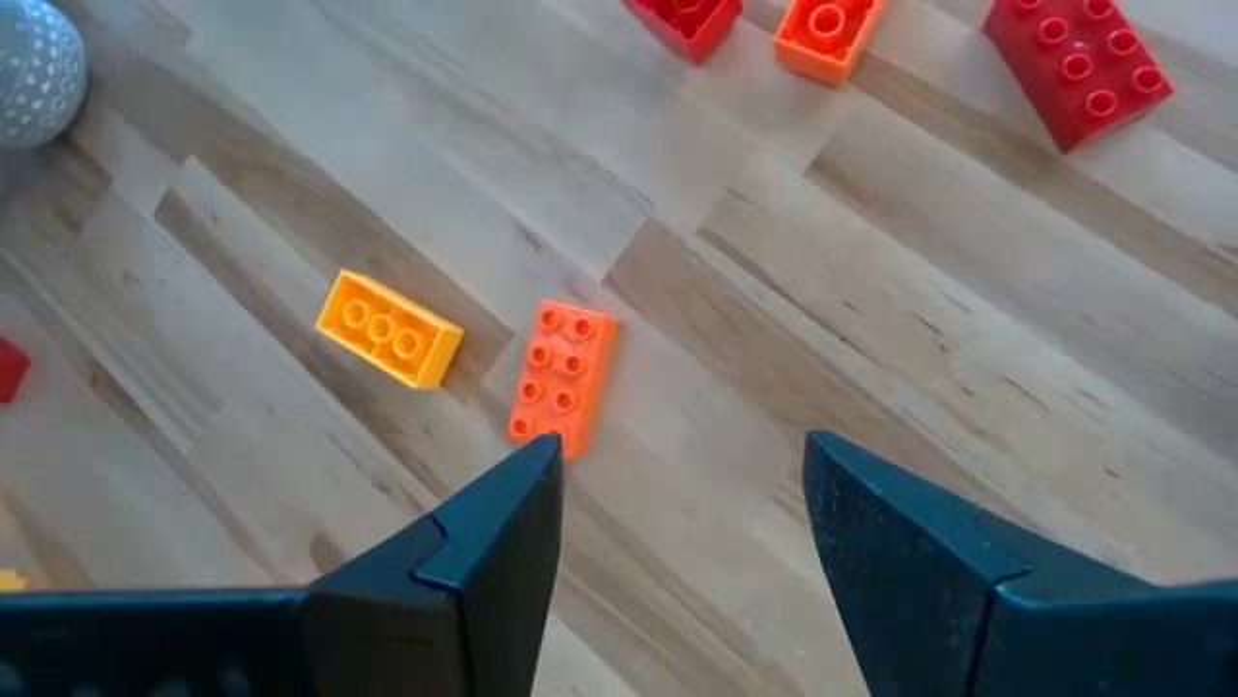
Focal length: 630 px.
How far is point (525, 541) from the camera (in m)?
0.08
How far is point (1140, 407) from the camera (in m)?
0.24
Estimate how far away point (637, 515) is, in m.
0.28
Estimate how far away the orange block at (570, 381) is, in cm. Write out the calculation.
Real size ≈ 3.8 cm
Endpoints: (521, 368), (603, 390)
Apparent size = √((603 − 521)² + (390 − 368)²) = 85 px
Distance = focal length × real size / apparent size = 630 × 3.8 / 85 = 28.2 cm
